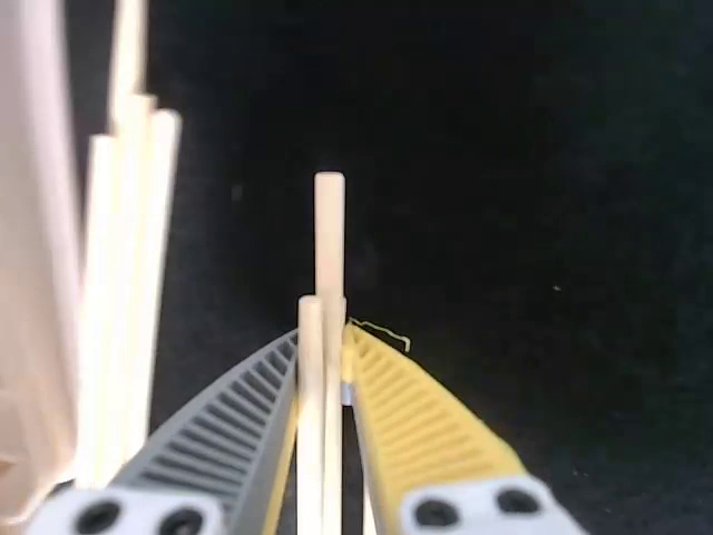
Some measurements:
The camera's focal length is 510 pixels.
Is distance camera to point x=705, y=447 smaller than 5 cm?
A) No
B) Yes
A
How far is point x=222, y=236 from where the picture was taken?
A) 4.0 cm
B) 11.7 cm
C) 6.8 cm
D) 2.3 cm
B
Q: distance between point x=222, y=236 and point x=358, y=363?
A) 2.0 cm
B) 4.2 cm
B
